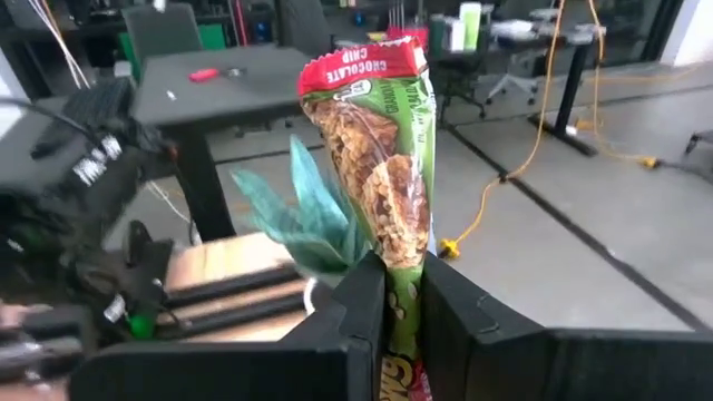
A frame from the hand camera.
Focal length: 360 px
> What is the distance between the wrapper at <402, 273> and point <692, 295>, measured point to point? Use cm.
208 cm
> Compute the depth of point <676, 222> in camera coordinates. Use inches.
78 in
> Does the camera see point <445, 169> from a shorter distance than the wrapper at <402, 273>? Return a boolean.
false
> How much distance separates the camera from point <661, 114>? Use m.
3.19 m
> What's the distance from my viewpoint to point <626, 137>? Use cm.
283 cm
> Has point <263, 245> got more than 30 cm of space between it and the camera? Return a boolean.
true
